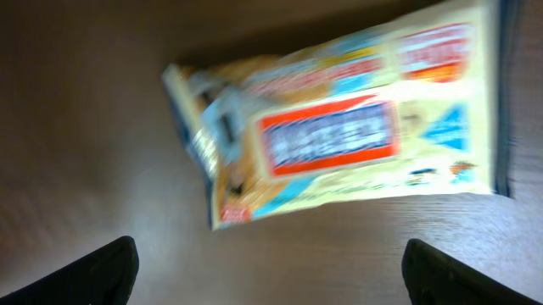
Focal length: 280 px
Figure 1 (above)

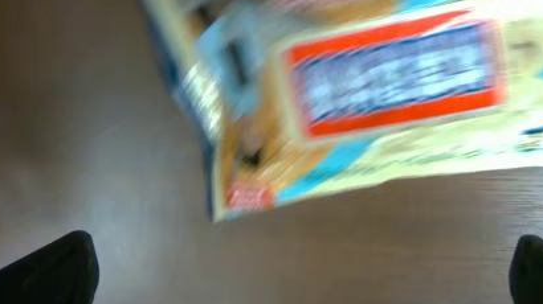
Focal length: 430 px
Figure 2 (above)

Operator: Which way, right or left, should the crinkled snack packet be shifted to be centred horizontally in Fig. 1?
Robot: left
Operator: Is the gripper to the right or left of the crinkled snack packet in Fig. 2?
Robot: left
